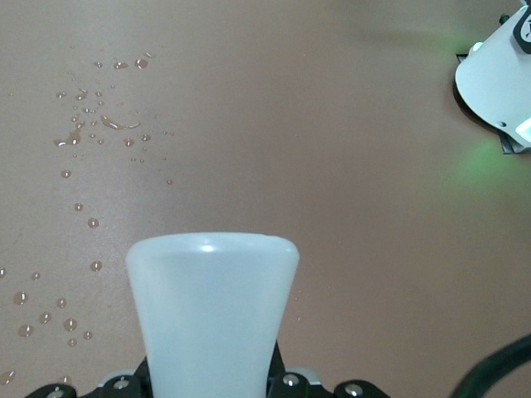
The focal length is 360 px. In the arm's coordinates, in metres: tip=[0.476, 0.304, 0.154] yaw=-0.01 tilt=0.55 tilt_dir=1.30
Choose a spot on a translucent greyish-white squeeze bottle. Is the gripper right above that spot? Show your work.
Translucent greyish-white squeeze bottle: at (211, 329)
Where the gripper would land: (216, 349)
Gap right in the picture: about -0.006 m
Gap up in the picture: about 0.004 m
Picture right, in the arm's axes = (cos(yaw), sin(yaw)) = (cos(-0.01), sin(-0.01)) = (1.000, -0.010)
Picture up, in the arm's axes = (-sin(yaw), cos(yaw)) = (0.010, 1.000)
Move = gap right * picture right + gap up * picture up = -0.006 * (1.000, -0.010) + 0.004 * (0.010, 1.000) = (-0.006, 0.004) m
Target = tip + move = (0.476, 0.304) + (-0.006, 0.004) = (0.470, 0.308) m
Length of the move = sqrt((-0.006)^2 + 0.004^2) = 0.007 m
Lined up (within 0.02 m)? 0.007 < 0.02, so yes
